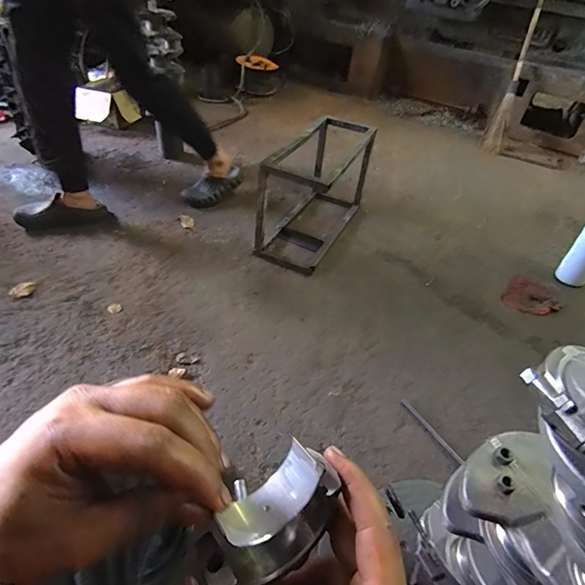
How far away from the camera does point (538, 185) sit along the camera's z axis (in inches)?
78.67

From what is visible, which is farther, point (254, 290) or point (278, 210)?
point (278, 210)

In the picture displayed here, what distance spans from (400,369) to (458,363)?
183 mm

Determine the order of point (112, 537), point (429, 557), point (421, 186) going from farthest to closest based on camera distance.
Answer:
point (421, 186), point (429, 557), point (112, 537)

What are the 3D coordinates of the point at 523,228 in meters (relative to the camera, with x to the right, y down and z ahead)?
(1.006, -0.279, 1.677)

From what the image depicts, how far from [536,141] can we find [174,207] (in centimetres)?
215.1

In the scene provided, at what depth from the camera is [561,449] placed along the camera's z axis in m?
0.271

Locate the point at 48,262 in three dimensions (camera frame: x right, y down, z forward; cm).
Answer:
(-78.5, -9.6, 123.5)

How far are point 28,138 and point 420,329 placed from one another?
5.671 ft

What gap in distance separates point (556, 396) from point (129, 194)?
1630 millimetres

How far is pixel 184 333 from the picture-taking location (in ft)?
3.582

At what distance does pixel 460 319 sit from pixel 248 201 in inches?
36.90

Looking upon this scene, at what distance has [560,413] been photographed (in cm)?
26.4

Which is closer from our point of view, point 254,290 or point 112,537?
point 112,537

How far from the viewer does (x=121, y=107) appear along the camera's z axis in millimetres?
1986

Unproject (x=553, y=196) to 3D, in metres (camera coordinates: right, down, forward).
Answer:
(1.311, -0.481, 1.928)

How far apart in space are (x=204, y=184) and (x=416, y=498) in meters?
1.340

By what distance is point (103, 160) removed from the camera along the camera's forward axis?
171.7cm

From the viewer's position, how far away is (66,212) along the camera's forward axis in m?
1.370

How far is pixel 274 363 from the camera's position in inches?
41.45

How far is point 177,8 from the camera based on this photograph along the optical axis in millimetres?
2328

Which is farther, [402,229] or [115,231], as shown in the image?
[402,229]

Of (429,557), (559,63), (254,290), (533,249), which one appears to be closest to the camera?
(429,557)
